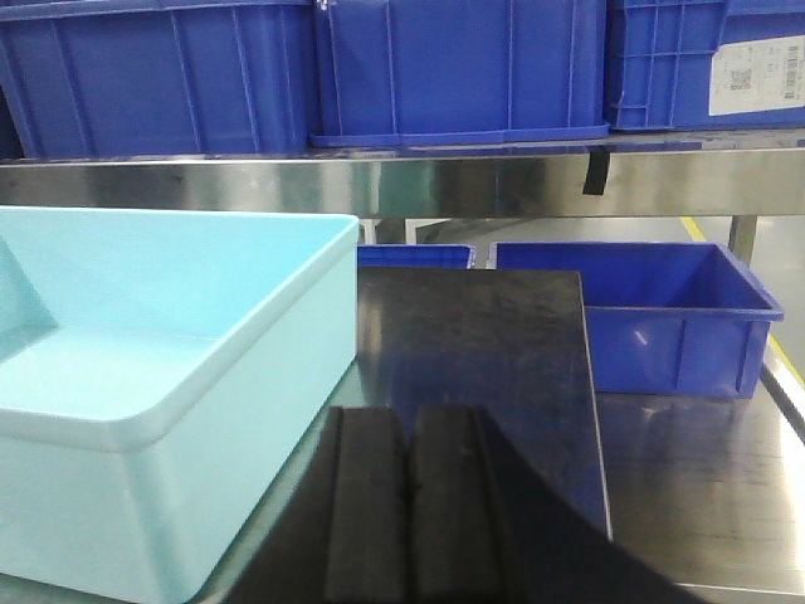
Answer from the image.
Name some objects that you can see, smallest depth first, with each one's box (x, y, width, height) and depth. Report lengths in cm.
light blue plastic bin: [0, 208, 358, 396]; 42.9 cm
blue plastic crate: [606, 0, 199, 131]; 67.5 cm
blue plastic crate: [0, 0, 318, 159]; 67.5 cm
blue plastic crate: [312, 0, 296, 146]; 72.5 cm
blue plastic crate: [489, 243, 295, 155]; 101.1 cm

